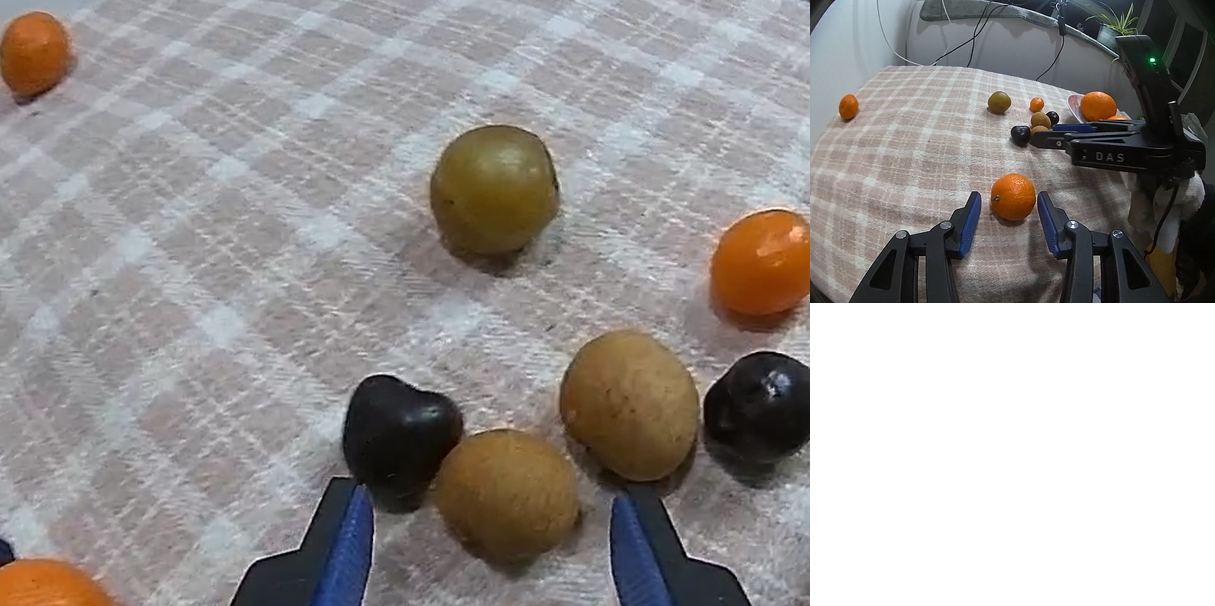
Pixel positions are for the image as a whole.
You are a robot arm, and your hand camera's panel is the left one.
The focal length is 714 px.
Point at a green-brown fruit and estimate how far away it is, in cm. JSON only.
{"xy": [492, 189], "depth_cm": 16.5}
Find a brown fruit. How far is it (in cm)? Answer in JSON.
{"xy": [507, 493], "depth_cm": 12.7}
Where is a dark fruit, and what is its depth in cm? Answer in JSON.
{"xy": [398, 434], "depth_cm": 13.8}
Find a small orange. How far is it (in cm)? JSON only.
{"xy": [768, 262], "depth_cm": 15.1}
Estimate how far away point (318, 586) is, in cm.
8.8
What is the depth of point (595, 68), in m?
0.224
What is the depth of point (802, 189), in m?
0.185
